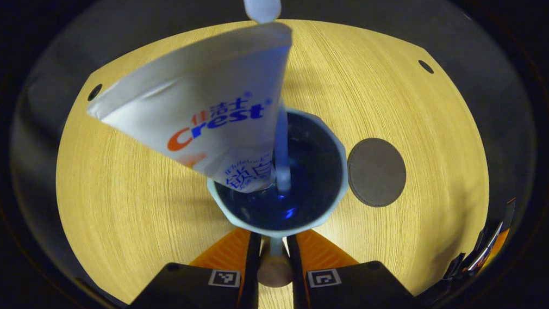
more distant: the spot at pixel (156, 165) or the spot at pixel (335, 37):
the spot at pixel (335, 37)
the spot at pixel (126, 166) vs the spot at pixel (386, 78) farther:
the spot at pixel (386, 78)
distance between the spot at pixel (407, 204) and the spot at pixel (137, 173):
18.0 in
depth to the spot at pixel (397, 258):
7.8 in
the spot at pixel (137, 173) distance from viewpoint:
8.4 in
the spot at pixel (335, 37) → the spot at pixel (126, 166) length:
22.0 in
